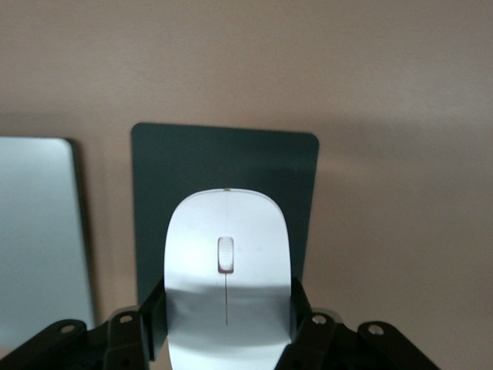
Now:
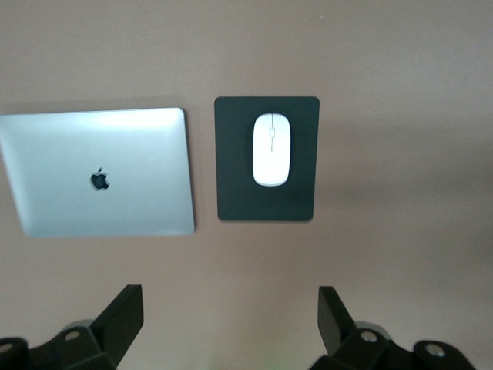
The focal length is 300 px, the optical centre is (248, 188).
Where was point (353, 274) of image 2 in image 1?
out of view
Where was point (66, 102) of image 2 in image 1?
out of view
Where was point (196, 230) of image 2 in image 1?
hidden
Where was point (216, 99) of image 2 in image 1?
[135, 126]
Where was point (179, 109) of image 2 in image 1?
[64, 143]
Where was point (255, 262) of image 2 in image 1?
out of view
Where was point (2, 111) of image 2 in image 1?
out of view
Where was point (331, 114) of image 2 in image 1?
[336, 165]
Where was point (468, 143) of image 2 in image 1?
out of view
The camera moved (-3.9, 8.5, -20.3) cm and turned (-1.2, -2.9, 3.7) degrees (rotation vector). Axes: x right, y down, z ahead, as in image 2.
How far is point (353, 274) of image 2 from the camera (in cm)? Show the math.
Match in image 1: out of view, so can't triangulate
Depth by eye ≈ 54.7 cm
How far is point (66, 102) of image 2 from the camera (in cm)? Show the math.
Match in image 1: out of view, so can't triangulate
Depth by eye ≈ 46.7 cm
